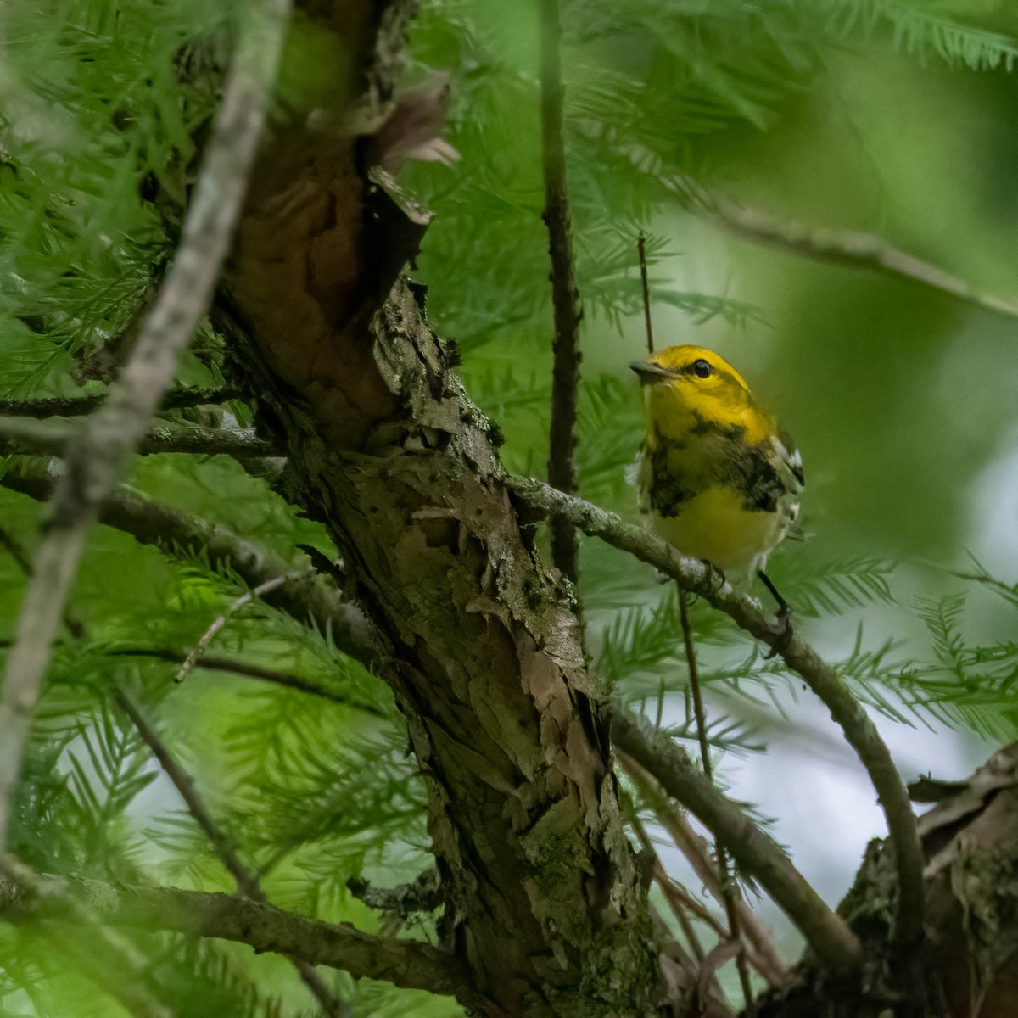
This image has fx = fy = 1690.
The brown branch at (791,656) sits 43.6 cm from the camera.
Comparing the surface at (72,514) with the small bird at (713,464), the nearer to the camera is the surface at (72,514).
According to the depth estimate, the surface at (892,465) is 56.7 cm from the camera.
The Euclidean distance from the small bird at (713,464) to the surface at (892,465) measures 6.2 cm.
